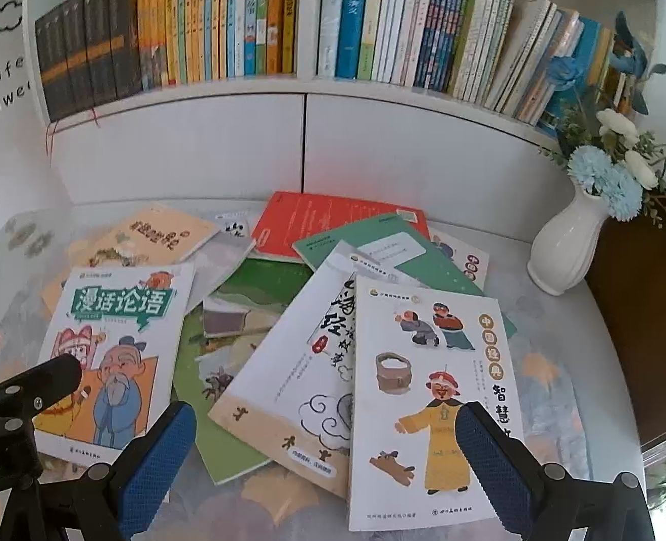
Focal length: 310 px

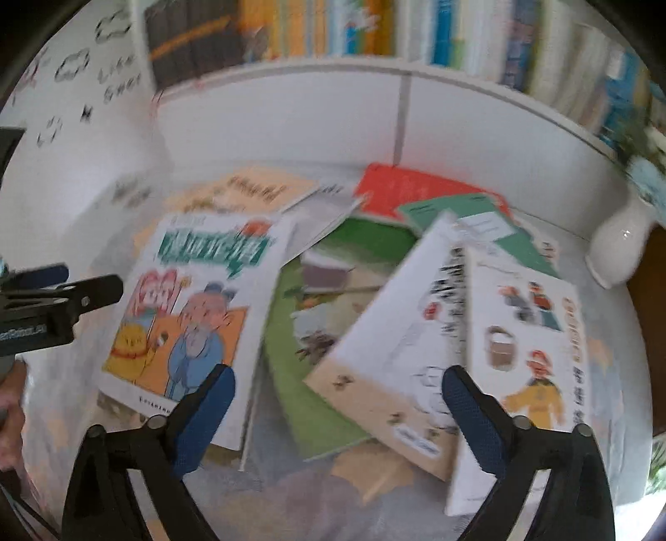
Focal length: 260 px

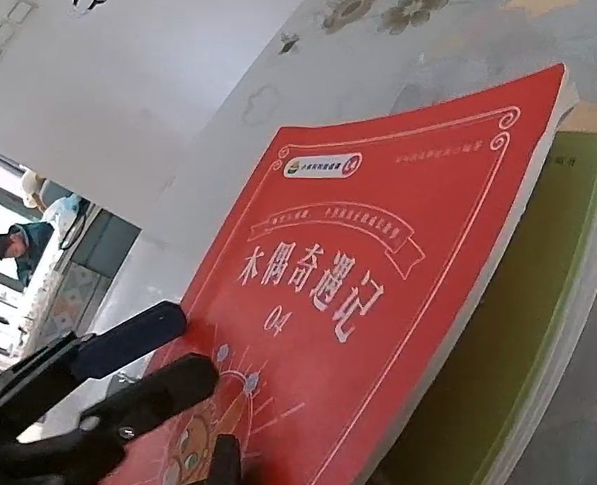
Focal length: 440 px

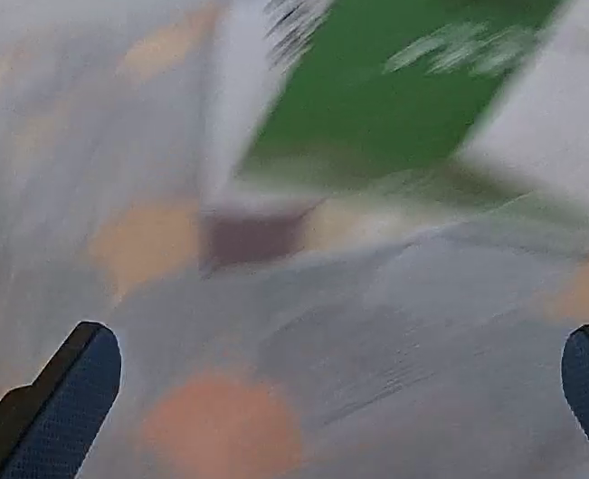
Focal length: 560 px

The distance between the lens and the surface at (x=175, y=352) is 172 millimetres.
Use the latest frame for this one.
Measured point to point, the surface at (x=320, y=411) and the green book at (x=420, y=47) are 163 millimetres apart.
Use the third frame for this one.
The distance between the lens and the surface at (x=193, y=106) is 1388 millimetres.
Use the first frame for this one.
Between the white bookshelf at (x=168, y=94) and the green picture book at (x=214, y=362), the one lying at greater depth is the white bookshelf.
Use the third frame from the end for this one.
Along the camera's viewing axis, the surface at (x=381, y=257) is 256 millimetres out.
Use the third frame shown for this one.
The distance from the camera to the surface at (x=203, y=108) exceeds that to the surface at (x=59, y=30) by 290 millimetres.
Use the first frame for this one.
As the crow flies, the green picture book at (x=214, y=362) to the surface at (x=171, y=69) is 160 millimetres.
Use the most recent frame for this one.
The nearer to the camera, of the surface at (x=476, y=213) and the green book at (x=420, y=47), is the surface at (x=476, y=213).
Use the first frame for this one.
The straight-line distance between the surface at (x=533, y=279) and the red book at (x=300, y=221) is 136 millimetres.
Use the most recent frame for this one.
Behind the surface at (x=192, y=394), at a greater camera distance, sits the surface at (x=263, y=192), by 42 millimetres.
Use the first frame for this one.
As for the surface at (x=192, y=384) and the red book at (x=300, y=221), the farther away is the red book at (x=300, y=221).
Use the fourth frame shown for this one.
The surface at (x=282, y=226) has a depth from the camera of 192 millimetres.
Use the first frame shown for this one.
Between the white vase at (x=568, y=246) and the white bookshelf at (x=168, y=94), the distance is 227 millimetres.
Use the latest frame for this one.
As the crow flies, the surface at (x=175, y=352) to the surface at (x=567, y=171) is 140 millimetres.
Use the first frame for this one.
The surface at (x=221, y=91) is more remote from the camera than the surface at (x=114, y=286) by 29 millimetres.
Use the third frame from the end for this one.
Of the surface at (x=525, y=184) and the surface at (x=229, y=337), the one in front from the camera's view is the surface at (x=229, y=337).
